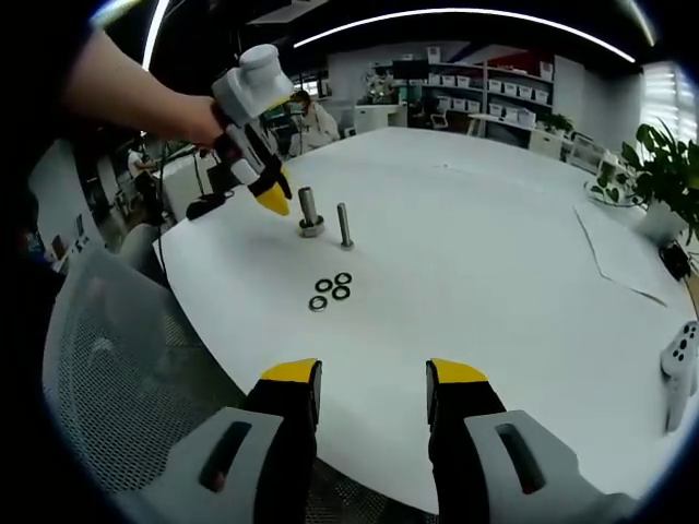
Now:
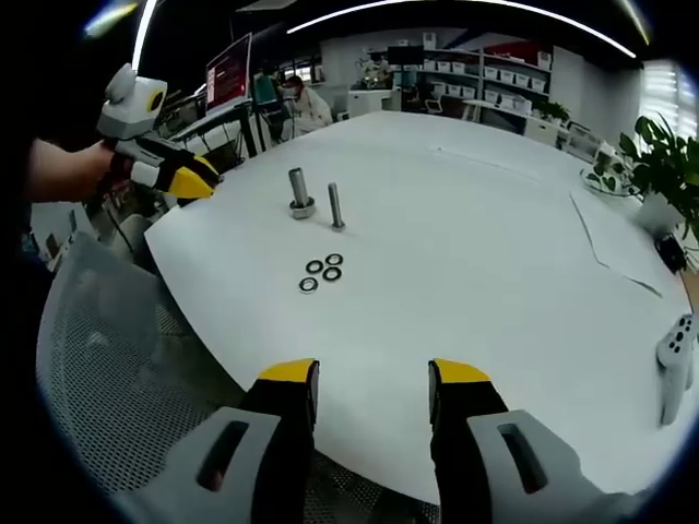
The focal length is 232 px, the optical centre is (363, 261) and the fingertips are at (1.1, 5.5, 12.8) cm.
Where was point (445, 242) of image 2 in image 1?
[451, 260]
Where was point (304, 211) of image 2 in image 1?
[313, 229]
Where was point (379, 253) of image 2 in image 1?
[387, 272]
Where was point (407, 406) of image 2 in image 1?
[408, 413]
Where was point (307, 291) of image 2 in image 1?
[316, 309]
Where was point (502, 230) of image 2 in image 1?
[507, 247]
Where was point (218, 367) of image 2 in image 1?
[226, 378]
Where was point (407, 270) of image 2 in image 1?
[414, 288]
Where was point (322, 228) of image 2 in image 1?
[331, 247]
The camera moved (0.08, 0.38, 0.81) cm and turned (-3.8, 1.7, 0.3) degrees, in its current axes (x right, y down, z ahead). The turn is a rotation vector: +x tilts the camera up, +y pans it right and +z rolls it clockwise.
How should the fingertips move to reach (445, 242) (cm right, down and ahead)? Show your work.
Match in image 1: (451, 260)
Lens distortion: small
With the camera's turn undone = (451, 260) rotated by (3.8, -1.7, -0.3) degrees = (443, 244)
Shift in x = 443 - 445 = -2 px, too small to triangulate
Estimated depth ≈ 25.3 cm
Right of the camera ≈ 9.3 cm
Down from the camera ≈ -2.1 cm
From the fingertips = (right, down, depth) - fingertips = (9.3, -2.1, 25.3) - (1.1, 5.5, 12.8) = (8.2, -7.6, 12.5) cm
Would the fingertips close on that exact spot? no
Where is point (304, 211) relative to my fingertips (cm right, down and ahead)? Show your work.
Match in image 1: (313, 229)
Lens distortion: small
With the camera's turn undone = (313, 229) rotated by (3.8, -1.7, -0.3) degrees = (305, 213)
Shift in y = 213 - 211 = 2 px, too small to triangulate
Estimated depth ≈ 29.9 cm
Right of the camera ≈ -8.0 cm
Down from the camera ≈ -6.8 cm
From the fingertips = (right, down, depth) - fingertips = (-8.0, -6.8, 29.9) - (1.1, 5.5, 12.8) = (-9.1, -12.3, 17.1) cm
Would the fingertips close on that exact spot? no
